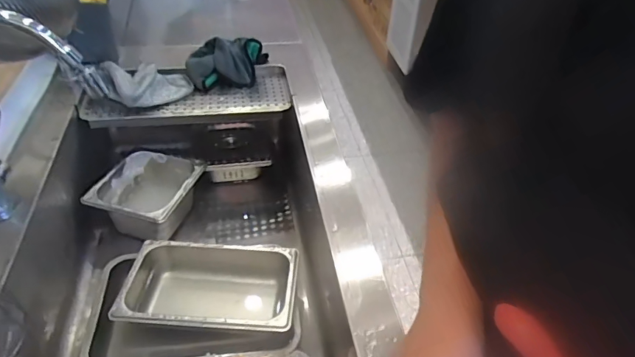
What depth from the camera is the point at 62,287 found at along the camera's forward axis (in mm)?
719

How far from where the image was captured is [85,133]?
861 mm

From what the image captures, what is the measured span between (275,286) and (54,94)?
19.09 inches

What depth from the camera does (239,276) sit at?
747 mm

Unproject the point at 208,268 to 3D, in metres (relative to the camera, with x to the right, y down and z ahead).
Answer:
(-0.177, 0.145, 0.751)

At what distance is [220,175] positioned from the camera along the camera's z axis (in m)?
0.95

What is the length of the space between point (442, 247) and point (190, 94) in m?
0.66

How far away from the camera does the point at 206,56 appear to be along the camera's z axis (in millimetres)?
931

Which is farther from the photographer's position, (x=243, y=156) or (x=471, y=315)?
(x=243, y=156)

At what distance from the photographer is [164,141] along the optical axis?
3.300ft

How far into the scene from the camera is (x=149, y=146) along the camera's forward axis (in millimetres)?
1010

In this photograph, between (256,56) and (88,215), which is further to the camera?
(256,56)

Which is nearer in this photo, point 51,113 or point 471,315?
point 471,315

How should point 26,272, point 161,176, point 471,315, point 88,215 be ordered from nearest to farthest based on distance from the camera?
point 471,315 < point 26,272 < point 88,215 < point 161,176

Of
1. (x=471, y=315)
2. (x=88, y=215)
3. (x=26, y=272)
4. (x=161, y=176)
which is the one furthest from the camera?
(x=161, y=176)

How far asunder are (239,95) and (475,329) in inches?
26.21

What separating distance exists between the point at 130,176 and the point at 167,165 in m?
0.07

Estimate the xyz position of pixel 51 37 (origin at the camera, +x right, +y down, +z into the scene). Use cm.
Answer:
(-27.7, -14.7, 48.3)

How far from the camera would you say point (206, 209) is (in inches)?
35.66

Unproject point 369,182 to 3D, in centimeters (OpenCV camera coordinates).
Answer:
(21.0, 1.6, 188.0)

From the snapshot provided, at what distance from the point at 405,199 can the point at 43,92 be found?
136.5 centimetres

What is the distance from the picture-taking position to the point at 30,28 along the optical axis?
0.48m

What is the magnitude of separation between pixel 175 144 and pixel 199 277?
379 millimetres
